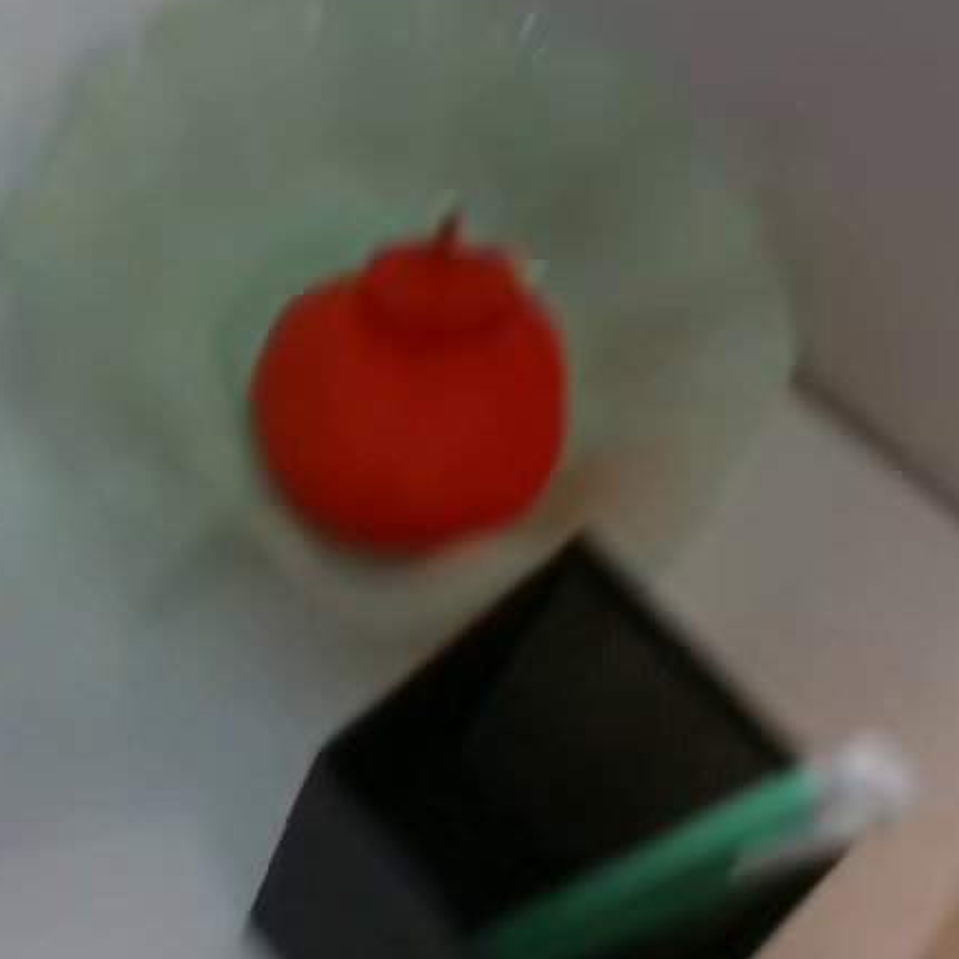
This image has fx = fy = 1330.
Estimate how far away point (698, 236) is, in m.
0.393
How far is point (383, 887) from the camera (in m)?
0.234
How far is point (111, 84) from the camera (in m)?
0.379
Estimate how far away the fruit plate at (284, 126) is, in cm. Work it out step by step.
Real size ~ 21.6 cm
Edge pixels: (37, 387), (744, 193)
Size in the image = sqrt((744 - 37)**2 + (387 - 193)**2) = 733 px
Distance from the camera = focal length * real size / size in the image = 1330 * 21.6 / 733 = 39.2 cm
